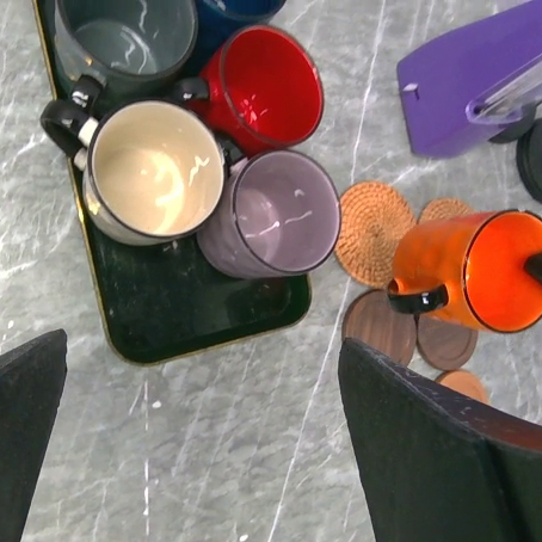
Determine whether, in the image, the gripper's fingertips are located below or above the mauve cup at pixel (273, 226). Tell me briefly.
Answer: The gripper's fingertips appear below the mauve cup at pixel (273, 226) in the image.
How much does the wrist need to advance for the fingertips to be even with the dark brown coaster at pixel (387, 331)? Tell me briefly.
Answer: About 18 cm.
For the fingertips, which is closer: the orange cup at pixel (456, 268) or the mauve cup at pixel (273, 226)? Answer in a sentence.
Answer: The answer is the orange cup.
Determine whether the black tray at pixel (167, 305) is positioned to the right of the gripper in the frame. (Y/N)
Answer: N
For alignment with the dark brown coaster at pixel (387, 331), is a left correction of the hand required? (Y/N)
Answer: N
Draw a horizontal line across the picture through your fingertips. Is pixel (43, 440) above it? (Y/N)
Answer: N.
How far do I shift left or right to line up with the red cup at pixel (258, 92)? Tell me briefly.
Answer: Best guess: 3 cm to the right.
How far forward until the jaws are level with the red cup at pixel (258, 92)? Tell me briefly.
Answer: About 28 cm.
